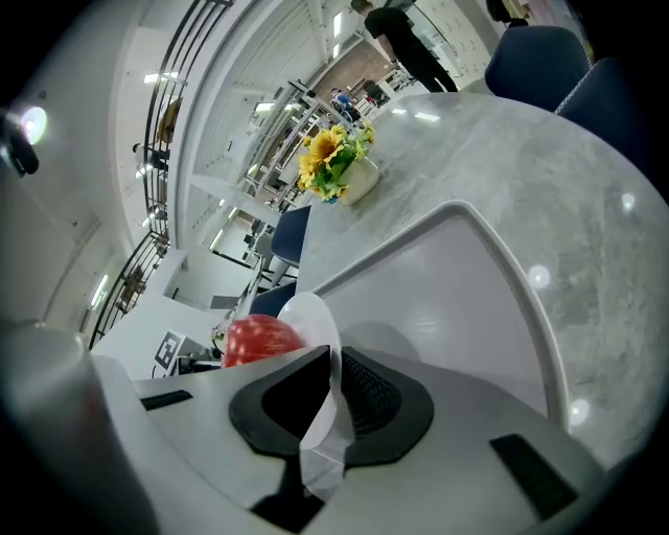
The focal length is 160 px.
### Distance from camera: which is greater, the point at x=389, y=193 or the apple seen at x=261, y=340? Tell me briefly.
Farther: the point at x=389, y=193

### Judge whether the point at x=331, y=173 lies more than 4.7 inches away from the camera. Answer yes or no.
yes

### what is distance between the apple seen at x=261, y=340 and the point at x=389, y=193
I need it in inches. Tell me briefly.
Around 12.5 inches.

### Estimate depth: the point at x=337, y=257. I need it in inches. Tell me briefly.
Roughly 13.5 inches.

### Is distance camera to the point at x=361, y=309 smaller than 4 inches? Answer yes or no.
no

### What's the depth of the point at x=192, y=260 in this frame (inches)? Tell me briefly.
Approximately 142.5 inches.

